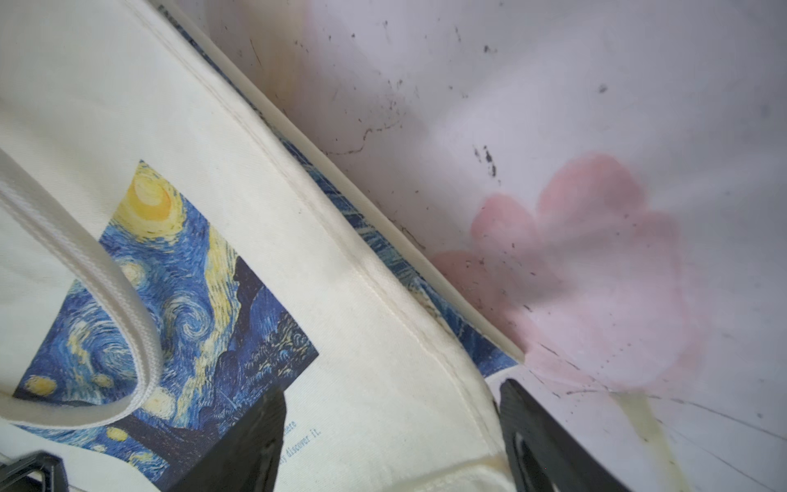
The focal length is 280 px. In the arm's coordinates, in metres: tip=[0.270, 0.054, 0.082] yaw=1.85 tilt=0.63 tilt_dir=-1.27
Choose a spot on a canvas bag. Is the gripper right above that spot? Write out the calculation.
Canvas bag: at (129, 128)
Where the gripper would land: (471, 290)
Error right in the picture ≈ -0.148 m
Error up in the picture ≈ 0.073 m
Picture right, in the arm's axes = (cos(yaw), sin(yaw)) = (cos(1.85), sin(1.85)) = (-0.276, 0.961)
Picture up, in the arm's axes = (-sin(yaw), cos(yaw)) = (-0.961, -0.276)
Move = error right × picture right + error up × picture up = -0.148 × (-0.276, 0.961) + 0.073 × (-0.961, -0.276) = (-0.029, -0.162) m
New position = tip + move = (0.270, 0.054) + (-0.029, -0.162) = (0.241, -0.108) m
Distance to move = √((-0.029)² + (-0.162)²) = 0.165 m
Lined up (within 0.02 m)? 0.165 ≥ 0.02, so no
